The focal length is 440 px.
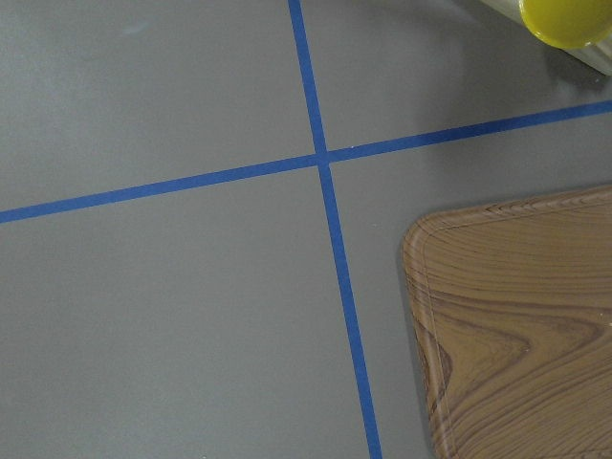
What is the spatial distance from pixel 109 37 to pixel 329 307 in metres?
0.300

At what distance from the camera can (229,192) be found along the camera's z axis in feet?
1.234

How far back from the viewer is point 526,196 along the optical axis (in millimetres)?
367

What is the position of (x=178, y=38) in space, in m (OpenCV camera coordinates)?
(-0.110, -0.166, 0.382)

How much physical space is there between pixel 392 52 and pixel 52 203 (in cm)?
31.8

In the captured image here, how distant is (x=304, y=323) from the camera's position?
37.0cm

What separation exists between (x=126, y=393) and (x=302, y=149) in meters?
0.254

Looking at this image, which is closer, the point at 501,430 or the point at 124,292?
the point at 501,430

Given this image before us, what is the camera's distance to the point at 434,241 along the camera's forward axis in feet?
1.162

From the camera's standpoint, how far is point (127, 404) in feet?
1.226

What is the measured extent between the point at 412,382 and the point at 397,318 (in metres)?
0.054

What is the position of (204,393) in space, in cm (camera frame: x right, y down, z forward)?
(-8.5, 13.6, 37.2)

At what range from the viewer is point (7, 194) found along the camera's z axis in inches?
15.06

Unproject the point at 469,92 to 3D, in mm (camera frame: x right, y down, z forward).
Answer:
(137, -117, 373)

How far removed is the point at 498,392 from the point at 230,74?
0.339 meters

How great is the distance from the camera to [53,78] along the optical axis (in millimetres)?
385

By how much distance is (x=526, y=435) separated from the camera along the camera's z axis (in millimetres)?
346

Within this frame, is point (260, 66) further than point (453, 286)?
Yes

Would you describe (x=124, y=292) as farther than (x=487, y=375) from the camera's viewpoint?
Yes

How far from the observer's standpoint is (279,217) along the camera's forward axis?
37.4 centimetres

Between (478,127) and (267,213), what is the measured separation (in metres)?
0.191
